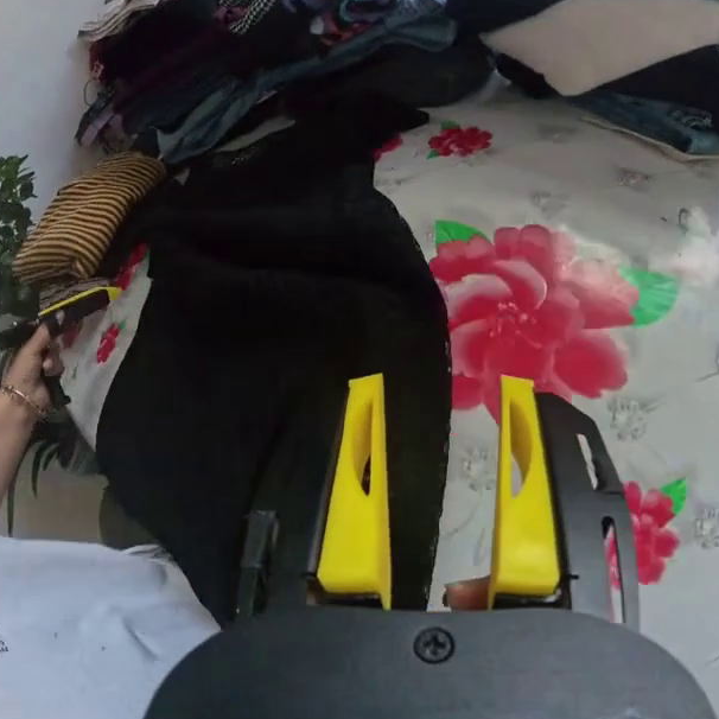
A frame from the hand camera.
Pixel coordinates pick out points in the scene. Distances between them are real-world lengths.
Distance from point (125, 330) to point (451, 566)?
68.4 centimeters
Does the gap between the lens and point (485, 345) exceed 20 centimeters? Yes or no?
yes
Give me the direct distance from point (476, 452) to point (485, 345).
10.0 centimeters
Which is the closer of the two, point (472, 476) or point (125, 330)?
point (472, 476)
